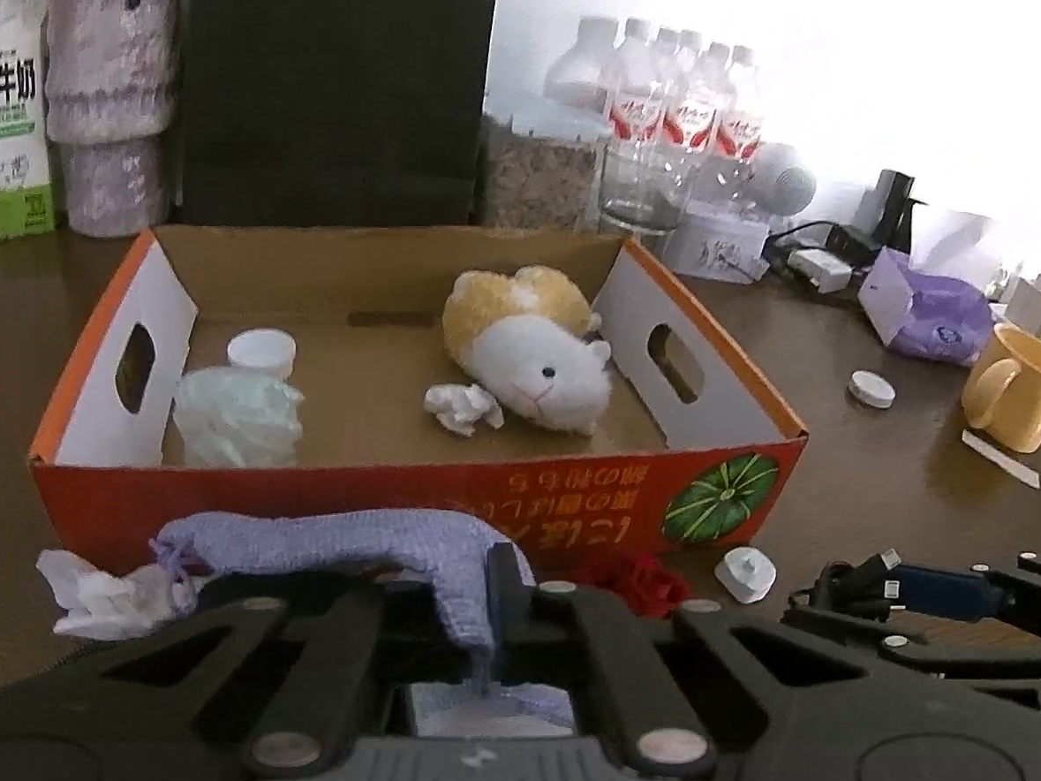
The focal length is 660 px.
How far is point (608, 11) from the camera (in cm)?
57.6
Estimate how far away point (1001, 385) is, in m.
0.405
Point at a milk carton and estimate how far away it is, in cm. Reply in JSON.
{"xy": [8, 63], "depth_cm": 42.4}
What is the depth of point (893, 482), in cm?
38.0
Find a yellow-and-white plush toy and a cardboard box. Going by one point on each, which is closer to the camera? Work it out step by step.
Yellow-and-white plush toy: at (513, 334), depth ≈ 36.2 cm
Cardboard box: at (670, 486), depth ≈ 27.0 cm
Depths: 27.0 < 36.2
Answer: cardboard box
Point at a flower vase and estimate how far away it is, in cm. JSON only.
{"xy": [111, 31], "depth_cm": 41.7}
